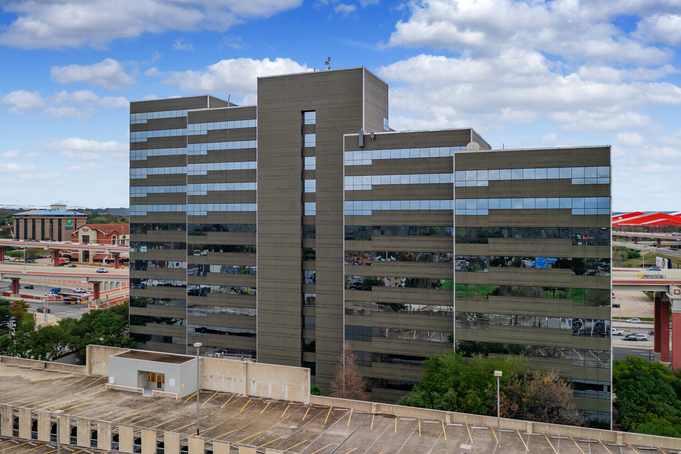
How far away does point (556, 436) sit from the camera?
41.6m

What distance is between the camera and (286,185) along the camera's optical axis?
71614 millimetres

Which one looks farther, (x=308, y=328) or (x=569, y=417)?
(x=308, y=328)

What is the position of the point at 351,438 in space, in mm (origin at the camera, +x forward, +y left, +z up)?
(41661, -861, -17252)

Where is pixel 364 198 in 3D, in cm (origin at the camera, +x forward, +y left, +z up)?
(6507, -304, 367)

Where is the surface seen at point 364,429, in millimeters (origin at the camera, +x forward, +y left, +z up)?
(43402, -2066, -17225)

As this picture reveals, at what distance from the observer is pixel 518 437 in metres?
41.6

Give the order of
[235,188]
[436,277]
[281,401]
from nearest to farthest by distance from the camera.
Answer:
[281,401], [436,277], [235,188]

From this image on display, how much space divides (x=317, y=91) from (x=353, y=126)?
731cm

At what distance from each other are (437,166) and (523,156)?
33.1ft

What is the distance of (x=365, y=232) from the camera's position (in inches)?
2553

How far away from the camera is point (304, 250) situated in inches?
2801

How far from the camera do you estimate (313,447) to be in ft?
132

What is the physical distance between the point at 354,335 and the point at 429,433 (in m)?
23.3

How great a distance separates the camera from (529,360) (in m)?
56.3

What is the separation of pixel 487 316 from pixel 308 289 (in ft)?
80.8

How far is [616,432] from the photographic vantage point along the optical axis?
39.8 m

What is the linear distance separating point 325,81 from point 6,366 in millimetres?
54119

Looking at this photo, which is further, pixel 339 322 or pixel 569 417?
pixel 339 322

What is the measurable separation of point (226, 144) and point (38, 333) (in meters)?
39.3

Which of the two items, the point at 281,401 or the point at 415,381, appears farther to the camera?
the point at 415,381

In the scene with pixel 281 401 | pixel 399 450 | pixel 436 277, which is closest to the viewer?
pixel 399 450

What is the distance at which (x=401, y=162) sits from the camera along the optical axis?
210 feet
